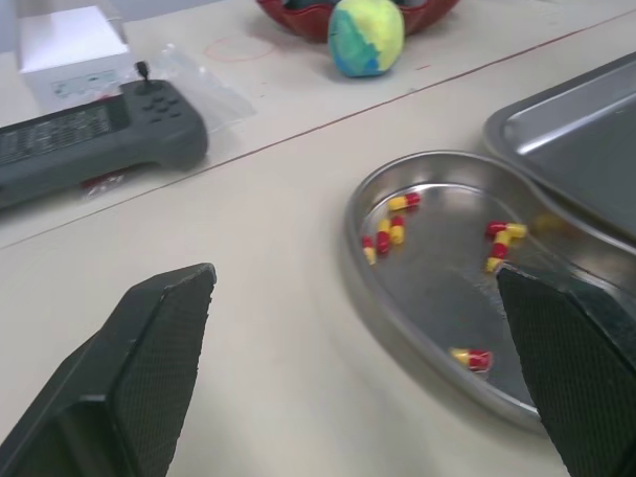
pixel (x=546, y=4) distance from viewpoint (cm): 49.2
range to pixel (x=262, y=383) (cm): 17.2
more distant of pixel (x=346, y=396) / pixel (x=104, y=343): pixel (x=346, y=396)
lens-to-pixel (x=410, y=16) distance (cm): 40.3
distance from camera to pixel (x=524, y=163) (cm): 24.3
